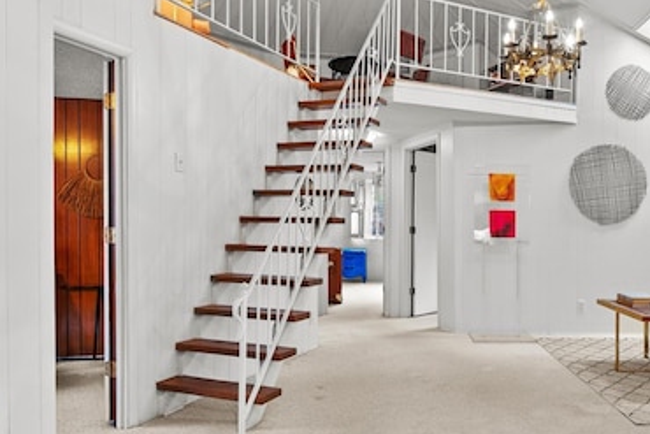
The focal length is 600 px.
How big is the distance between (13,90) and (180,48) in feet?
5.89

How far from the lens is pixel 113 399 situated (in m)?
3.60

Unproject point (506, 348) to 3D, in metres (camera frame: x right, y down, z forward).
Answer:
(1.72, 1.24, 5.49)

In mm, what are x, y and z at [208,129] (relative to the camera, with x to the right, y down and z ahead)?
(-763, -586, 4222)

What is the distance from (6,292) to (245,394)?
149cm

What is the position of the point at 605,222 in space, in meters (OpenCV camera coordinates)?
(2.98, 0.05, 6.09)

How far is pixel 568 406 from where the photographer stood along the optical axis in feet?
11.9

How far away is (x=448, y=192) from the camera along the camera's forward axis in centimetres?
650

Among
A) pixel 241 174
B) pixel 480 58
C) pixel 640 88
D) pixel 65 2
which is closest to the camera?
pixel 65 2

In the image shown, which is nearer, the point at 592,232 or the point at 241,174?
the point at 241,174

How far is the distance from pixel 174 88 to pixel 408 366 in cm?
276

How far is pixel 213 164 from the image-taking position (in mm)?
4300

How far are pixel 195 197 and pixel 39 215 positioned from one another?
1.81 meters

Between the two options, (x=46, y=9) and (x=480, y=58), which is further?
(x=480, y=58)

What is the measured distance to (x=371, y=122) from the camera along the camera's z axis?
206 inches

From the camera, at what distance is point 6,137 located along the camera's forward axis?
7.25 ft

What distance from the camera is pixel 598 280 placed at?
610cm

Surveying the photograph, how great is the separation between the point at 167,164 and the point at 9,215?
5.45ft

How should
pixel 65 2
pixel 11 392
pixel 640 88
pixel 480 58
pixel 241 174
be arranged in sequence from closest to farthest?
1. pixel 11 392
2. pixel 65 2
3. pixel 241 174
4. pixel 640 88
5. pixel 480 58

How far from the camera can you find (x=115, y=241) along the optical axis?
3583mm

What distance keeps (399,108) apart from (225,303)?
2.62m

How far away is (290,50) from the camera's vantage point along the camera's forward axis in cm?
597

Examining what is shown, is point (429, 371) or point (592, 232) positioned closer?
point (429, 371)
